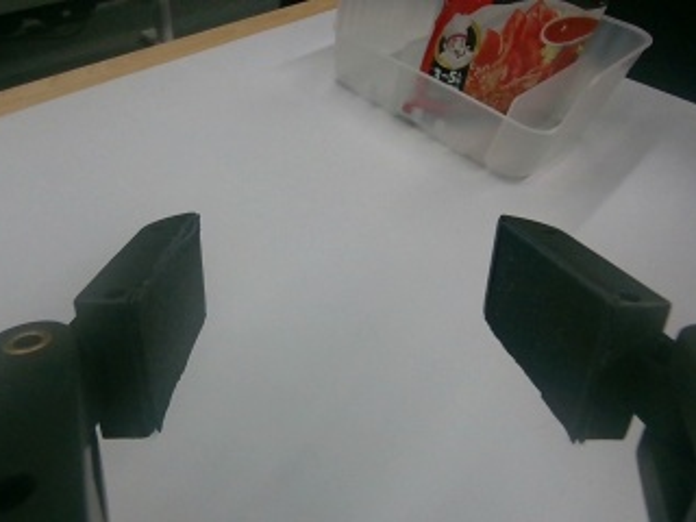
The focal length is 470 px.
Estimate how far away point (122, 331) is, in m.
0.07
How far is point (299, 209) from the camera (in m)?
0.34
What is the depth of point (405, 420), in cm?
24.0
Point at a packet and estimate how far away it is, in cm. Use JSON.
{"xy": [505, 42], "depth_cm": 38.2}
